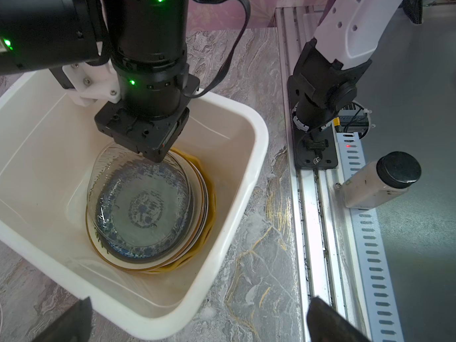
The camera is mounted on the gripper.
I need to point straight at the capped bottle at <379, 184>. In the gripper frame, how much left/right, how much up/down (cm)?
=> right: 23.4, then down: 4.3
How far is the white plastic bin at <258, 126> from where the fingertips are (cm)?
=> 18.4
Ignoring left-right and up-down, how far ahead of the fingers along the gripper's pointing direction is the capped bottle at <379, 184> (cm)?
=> 19.4
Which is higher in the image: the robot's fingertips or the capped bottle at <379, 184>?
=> the capped bottle at <379, 184>
